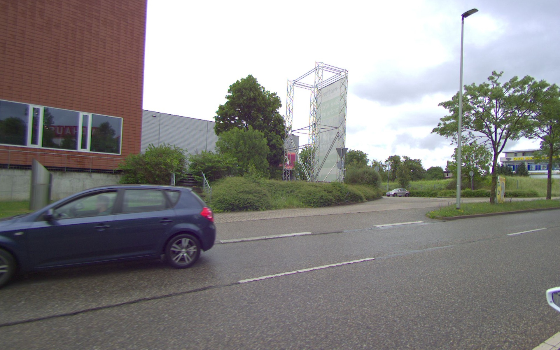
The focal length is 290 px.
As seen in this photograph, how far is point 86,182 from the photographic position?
1783cm

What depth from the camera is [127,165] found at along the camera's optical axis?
16955 millimetres

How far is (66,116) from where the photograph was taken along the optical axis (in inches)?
1081

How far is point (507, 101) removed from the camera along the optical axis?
17165 millimetres

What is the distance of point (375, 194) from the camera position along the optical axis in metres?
25.2

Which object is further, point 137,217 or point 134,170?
point 134,170

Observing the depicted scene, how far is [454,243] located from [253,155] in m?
16.0

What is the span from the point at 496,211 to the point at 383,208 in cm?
642

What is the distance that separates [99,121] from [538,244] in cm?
2810

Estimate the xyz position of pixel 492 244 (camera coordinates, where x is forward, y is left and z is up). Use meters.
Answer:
(6.98, -5.12, -1.58)

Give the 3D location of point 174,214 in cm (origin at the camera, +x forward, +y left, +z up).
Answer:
(513, 192, -64)

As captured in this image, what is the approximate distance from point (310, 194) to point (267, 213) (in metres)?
4.07

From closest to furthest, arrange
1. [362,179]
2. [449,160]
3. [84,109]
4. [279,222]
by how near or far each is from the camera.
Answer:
[279,222], [84,109], [362,179], [449,160]

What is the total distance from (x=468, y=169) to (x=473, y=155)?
612 centimetres

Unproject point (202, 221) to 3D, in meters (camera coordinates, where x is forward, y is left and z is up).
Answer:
(5.32, 1.48, -0.79)

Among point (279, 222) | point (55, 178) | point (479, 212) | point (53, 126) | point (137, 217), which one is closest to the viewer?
point (137, 217)

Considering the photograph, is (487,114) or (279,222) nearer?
(279,222)

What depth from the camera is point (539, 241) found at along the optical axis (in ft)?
24.5

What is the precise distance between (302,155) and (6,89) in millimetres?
23522

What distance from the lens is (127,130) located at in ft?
67.9

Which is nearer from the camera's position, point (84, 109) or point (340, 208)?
point (340, 208)

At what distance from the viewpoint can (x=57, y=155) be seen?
18407mm

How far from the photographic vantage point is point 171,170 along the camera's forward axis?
16.2 m
